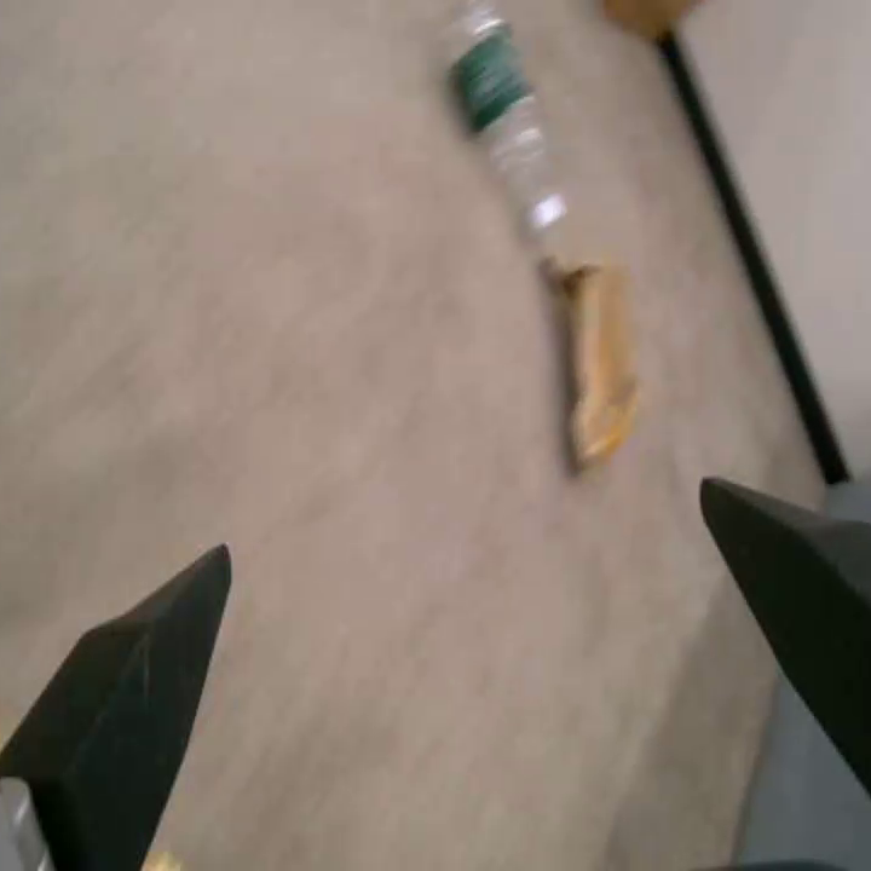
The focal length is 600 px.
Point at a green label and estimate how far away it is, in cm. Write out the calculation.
Location: (489, 82)
Edge pixels: (457, 95), (521, 68)
Apparent size = √((521 - 457)² + (95 - 68)²) = 69 px
True size ≈ 6.2 cm
Depth = focal length × true size / apparent size = 600 × 6.2 / 69 = 53.9 cm
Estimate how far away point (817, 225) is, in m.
1.18
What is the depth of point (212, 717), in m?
0.26
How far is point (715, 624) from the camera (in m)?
0.66
